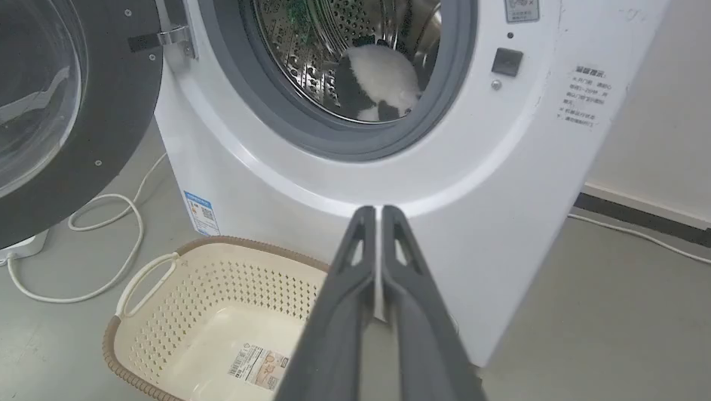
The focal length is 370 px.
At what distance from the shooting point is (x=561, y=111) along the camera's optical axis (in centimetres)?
30.1

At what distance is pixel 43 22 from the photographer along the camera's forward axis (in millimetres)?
325

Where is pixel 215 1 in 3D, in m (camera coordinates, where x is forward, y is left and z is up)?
(0.443, 0.170, 0.241)

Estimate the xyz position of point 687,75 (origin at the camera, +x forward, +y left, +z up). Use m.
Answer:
(0.649, -0.625, 0.236)

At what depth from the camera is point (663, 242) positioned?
0.804 metres

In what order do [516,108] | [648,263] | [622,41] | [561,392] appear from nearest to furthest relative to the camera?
[622,41] < [516,108] < [561,392] < [648,263]

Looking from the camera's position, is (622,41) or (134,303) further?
(134,303)

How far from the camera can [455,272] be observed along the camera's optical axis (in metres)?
0.470

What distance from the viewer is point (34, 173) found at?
36.7cm

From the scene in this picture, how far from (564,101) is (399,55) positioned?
0.407 meters

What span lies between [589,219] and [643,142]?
211mm

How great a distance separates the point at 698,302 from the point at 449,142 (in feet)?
2.322

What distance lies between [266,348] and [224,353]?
67mm

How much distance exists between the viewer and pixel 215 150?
0.578 meters

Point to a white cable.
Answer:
(114, 217)

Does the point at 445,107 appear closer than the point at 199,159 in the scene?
Yes

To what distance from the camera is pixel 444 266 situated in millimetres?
473

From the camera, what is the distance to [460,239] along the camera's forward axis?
435mm
